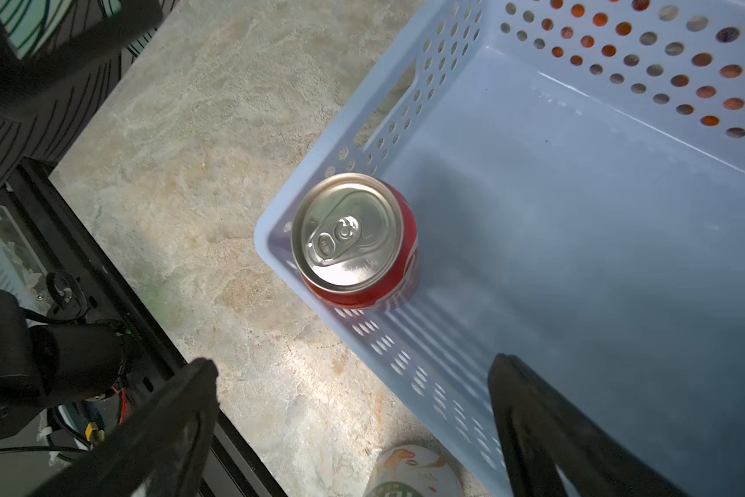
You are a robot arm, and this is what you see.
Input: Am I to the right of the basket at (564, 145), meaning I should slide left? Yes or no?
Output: No
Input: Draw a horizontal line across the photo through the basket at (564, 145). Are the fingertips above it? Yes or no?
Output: No.
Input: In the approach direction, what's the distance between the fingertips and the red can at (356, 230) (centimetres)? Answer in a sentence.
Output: In the pointing direction, the distance still to close between the jaws and the red can at (356, 230) is 6.8 cm.
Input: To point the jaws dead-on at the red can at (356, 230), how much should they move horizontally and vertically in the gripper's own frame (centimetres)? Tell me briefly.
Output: You'd move 0.3 cm to the right and 3.3 cm up.
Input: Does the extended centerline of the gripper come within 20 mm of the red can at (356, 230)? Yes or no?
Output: No
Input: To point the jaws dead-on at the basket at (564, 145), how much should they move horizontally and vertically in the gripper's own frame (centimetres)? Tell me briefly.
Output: Move 16.6 cm to the right and 5.4 cm up.
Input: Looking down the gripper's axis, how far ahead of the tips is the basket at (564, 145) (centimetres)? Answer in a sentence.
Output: Projected onto the approach axis, the distance from the fingertips to the basket at (564, 145) comes to 17.7 cm.
